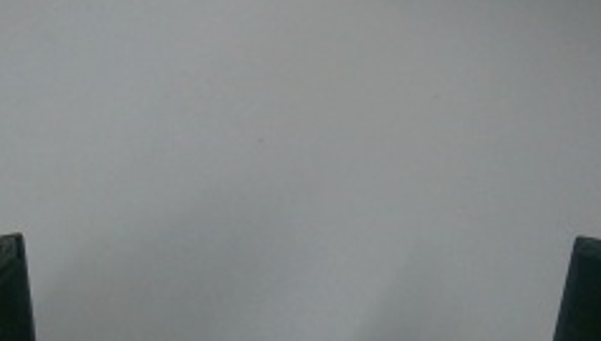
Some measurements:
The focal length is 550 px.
**Question:** How far is the spot at pixel 304,185 from me, looking through this camera? Answer in centimetres. Don't use digits.
**Answer:** nineteen centimetres

**Question:** The spot at pixel 39,274 or the spot at pixel 155,145: which one is farther away from the camera?
**Answer:** the spot at pixel 155,145

**Question:** Is the spot at pixel 296,337 located more distant from the camera compared to the spot at pixel 367,175?
**Answer:** no

**Question:** does the spot at pixel 1,175 exceed 8 centimetres in distance from the camera
**Answer:** yes

**Question:** the depth at the spot at pixel 319,200? Answer in centimetres. Don't use digits.
**Answer:** eighteen centimetres

